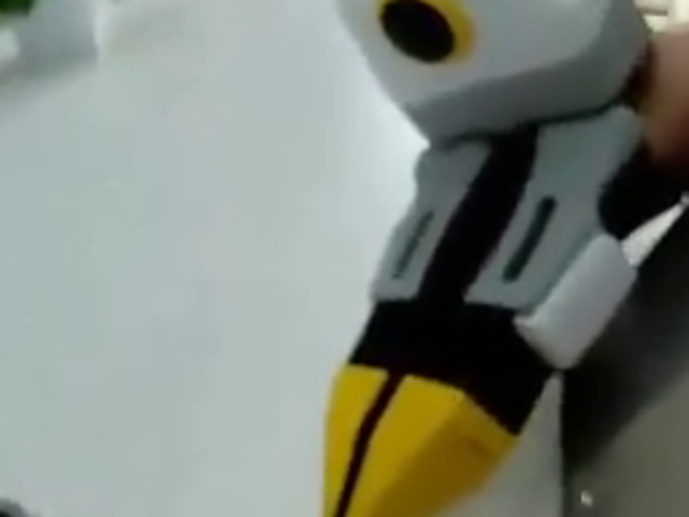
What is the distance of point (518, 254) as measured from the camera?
135 millimetres

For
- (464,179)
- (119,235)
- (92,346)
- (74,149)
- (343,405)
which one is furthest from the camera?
(74,149)

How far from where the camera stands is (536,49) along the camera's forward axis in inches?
5.20

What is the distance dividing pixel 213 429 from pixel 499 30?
6.25 inches

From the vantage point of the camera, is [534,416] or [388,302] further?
[534,416]

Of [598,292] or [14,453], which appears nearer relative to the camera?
[598,292]

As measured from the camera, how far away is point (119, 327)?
0.792 feet

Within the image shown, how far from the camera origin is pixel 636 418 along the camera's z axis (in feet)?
0.627

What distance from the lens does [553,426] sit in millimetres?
189

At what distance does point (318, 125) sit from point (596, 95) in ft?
0.951

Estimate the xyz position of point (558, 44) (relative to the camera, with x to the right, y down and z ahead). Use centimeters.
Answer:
(5.2, -5.4, 12.9)

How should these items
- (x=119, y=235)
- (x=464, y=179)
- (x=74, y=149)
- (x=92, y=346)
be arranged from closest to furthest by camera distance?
(x=464, y=179) < (x=92, y=346) < (x=119, y=235) < (x=74, y=149)

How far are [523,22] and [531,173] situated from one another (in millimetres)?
41

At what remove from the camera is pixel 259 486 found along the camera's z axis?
175mm

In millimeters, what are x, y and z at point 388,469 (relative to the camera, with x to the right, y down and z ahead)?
(10, 49, 125)

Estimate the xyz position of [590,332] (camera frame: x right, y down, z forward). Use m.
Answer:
(0.059, 0.017, 0.128)

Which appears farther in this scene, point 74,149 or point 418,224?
point 74,149

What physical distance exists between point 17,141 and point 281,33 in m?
0.336

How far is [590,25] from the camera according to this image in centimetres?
12.5

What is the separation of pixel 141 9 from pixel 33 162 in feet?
2.183

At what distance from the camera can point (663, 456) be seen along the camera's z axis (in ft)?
0.563

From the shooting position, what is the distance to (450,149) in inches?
7.28

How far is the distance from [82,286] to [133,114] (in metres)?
0.247
